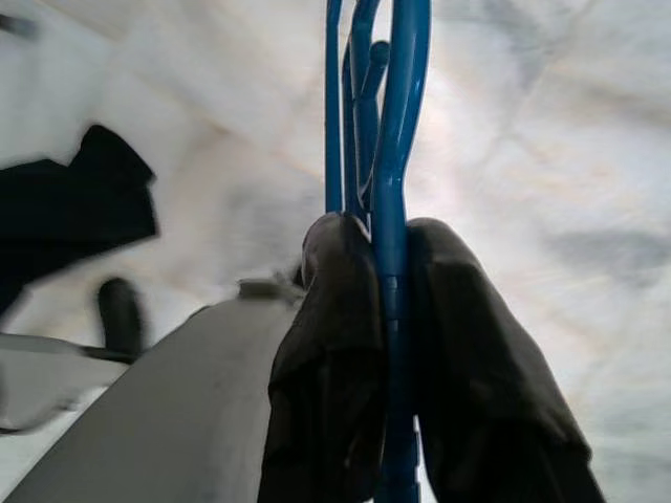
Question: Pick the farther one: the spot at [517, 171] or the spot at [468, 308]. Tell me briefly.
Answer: That's the spot at [517, 171].

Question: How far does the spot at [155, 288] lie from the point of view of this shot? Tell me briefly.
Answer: It's about 642 mm away.

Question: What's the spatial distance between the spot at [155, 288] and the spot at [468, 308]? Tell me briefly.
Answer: Just about 653 mm.

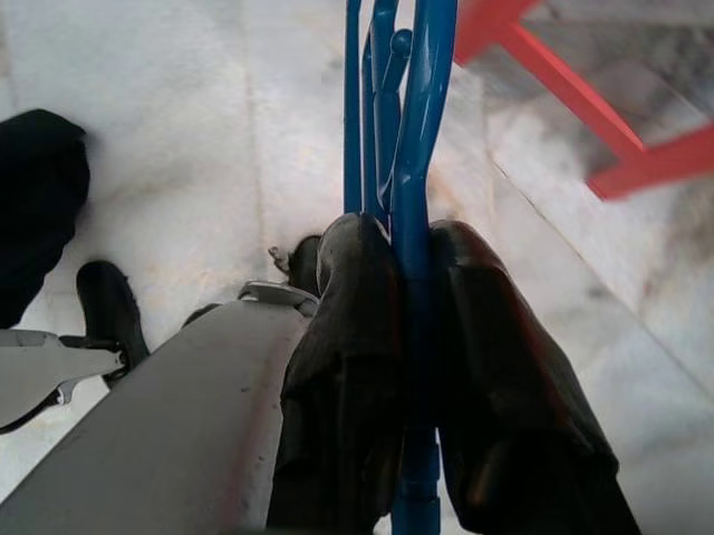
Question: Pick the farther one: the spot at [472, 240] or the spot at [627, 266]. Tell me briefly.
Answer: That's the spot at [627, 266].

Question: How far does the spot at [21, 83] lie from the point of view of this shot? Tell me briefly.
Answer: It's about 595 mm away.

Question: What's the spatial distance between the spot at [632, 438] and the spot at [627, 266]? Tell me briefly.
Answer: Just about 259 mm.

